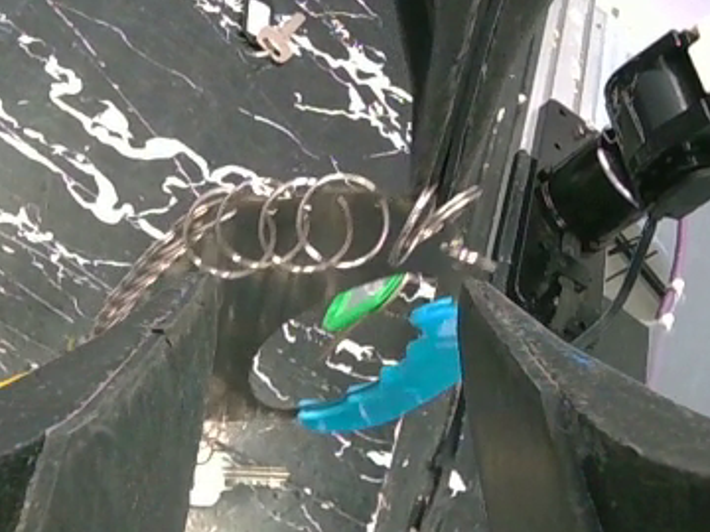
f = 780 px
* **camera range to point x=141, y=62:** 41 cm.
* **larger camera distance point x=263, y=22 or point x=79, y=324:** Point x=263, y=22.
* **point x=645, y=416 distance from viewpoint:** 8 cm.
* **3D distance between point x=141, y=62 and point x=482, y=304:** 33 cm.
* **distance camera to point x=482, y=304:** 13 cm.
